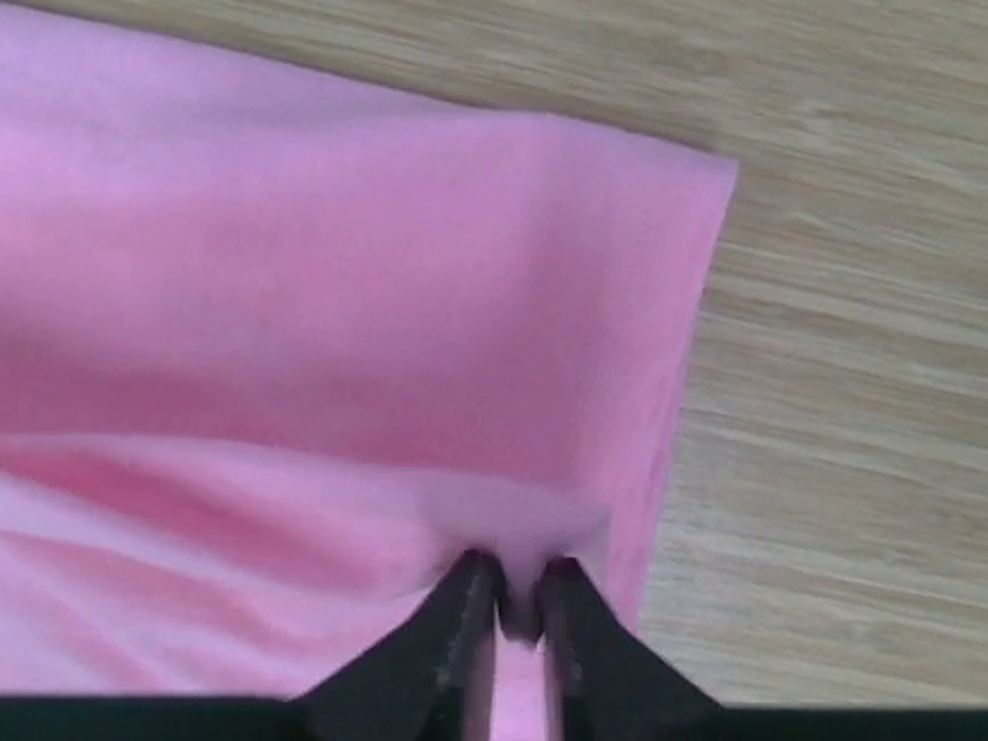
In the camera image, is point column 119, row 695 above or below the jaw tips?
below
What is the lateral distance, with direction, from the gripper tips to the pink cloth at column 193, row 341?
left 0.074 meters
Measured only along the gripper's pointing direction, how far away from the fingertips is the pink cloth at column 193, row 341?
about 0.068 meters
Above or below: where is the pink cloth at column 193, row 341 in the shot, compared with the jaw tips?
above
